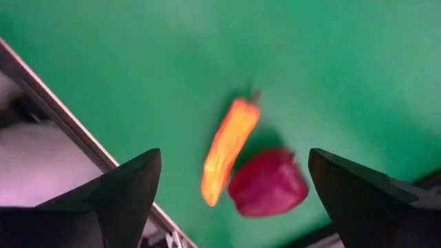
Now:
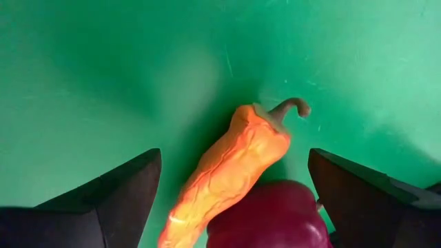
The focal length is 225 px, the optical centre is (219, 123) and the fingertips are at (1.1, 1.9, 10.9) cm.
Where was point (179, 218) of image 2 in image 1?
[209, 167]
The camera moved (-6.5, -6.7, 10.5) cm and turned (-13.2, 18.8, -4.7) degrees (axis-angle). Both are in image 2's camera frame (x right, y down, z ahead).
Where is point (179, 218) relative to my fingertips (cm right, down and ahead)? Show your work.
In image 1: (209, 167)
Lens distortion: small
Corrected for the turn = (209, 167) rotated by (13.2, -18.8, 4.7) degrees = (130, 111)
Shift in y = 111 − 218 = -107 px
Pixels from centre = 111 − 123 = -12 px
Depth = (focal length × move down − pixels from centre × move ahead) ÷ shift = (225 × (-6.7) − (-12) × 10.5) ÷ (-107) = (-1507.5 − (-126)) ÷ (-107) = -1381.5 ÷ (-107) = 12.9 cm
Right of the camera = (x − centre x) × depth ÷ focal length = (179 − 219) × 12.9 ÷ 225 = -2.3 cm
Down from the camera = (y − centre y) × depth ÷ focal length = (218 − 123) × 12.9 ÷ 225 = 5.4 cm
From the fingertips = (right, down, depth) − fingertips = (-2.3, 5.4, 12.9) − (1.1, 1.9, 10.9) = (-3.4, 3.5, 2.0) cm
Between the fingers? no
